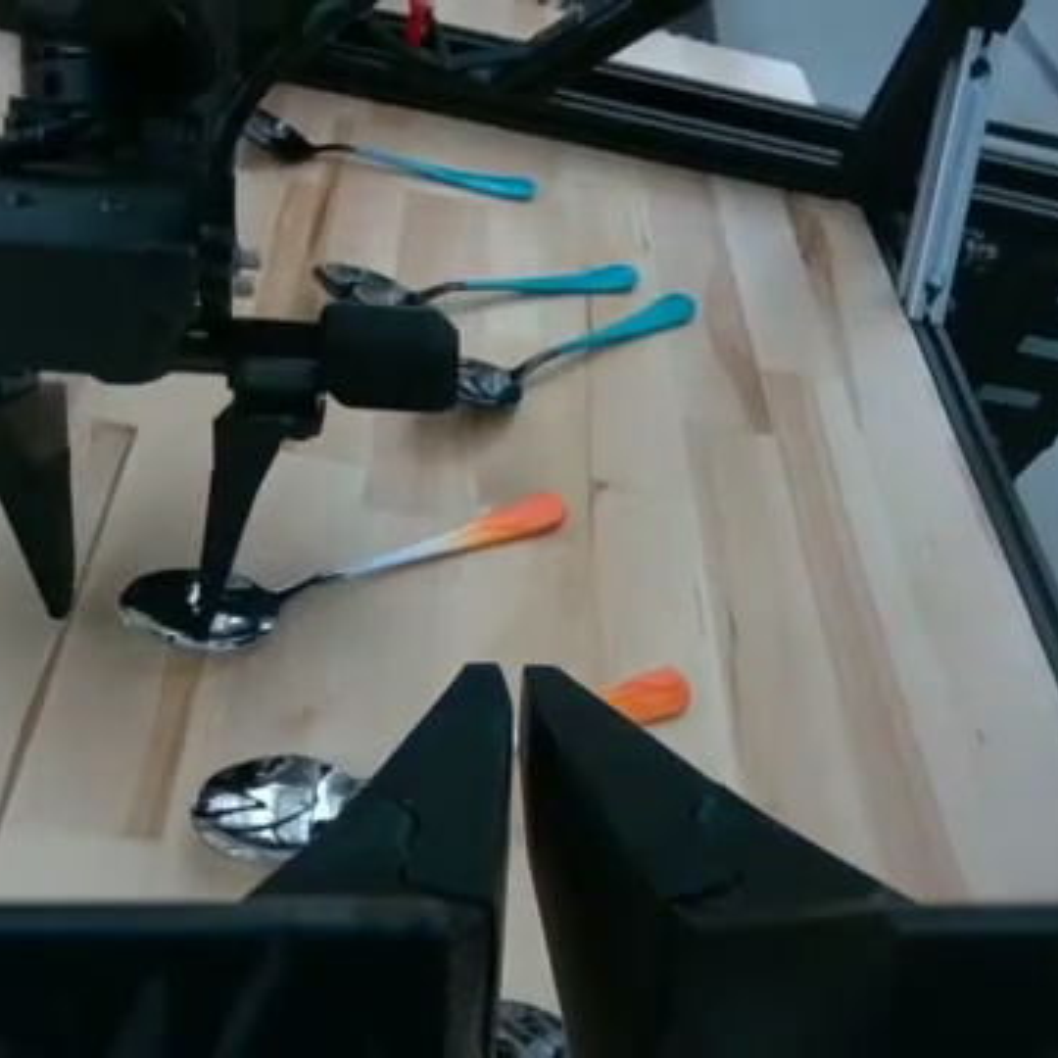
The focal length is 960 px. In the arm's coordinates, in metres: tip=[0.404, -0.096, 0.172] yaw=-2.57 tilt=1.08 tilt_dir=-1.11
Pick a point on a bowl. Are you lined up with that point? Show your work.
Bowl: at (168, 606)
Spot straight below the gripper: below the image
Offset right in the image ~ -0.060 m
Offset up in the image ~ 0.118 m
Image right, in the arm's axes = (cos(yaw), sin(yaw)) = (cos(-2.57), sin(-2.57)) = (-0.841, -0.541)
Image up, in the arm's axes = (-sin(yaw), cos(yaw)) = (0.541, -0.841)
Move = offset right * image right + offset up * image up = -0.060 * (-0.841, -0.541) + 0.118 * (0.541, -0.841) = (0.114, -0.067) m
Target = tip + move = (0.404, -0.096) + (0.114, -0.067) = (0.518, -0.163) m
Distance to move = sqrt(0.114**2 + (-0.067)**2) = 0.132 m
Lined up (within 0.02 m)? 0.132 >= 0.02, so no
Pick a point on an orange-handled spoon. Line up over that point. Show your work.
Orange-handled spoon: at (509, 521)
Spot straight below the gripper: below the image
Offset right in the image ~ 0.055 m
Offset up in the image ~ 0.185 m
Image right, in the arm's axes = (cos(yaw), sin(yaw)) = (cos(-2.57), sin(-2.57)) = (-0.841, -0.541)
Image up, in the arm's axes = (-sin(yaw), cos(yaw)) = (0.541, -0.841)
Move = offset right * image right + offset up * image up = 0.055 * (-0.841, -0.541) + 0.185 * (0.541, -0.841) = (0.054, -0.185) m
Target = tip + move = (0.404, -0.096) + (0.054, -0.185) = (0.458, -0.281) m
Distance to move = sqrt(0.054**2 + (-0.185)**2) = 0.193 m
Lined up before moving (within 0.02 m)? 0.193 >= 0.02, so no
